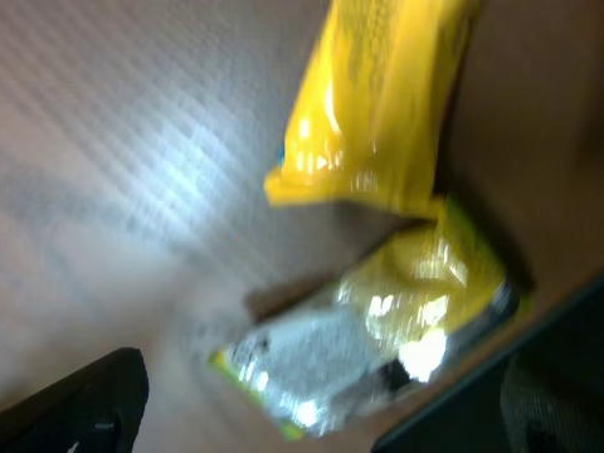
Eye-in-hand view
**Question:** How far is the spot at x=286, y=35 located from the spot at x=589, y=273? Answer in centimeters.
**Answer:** 14.6 cm

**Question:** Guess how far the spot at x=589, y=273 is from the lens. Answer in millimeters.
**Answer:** 154 mm

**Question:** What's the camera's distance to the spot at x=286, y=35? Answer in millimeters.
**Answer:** 142 mm

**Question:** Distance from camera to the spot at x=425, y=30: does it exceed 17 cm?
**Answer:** no

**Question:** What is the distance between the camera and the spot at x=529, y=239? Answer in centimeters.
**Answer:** 15.3 cm

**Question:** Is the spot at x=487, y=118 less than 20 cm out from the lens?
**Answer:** yes

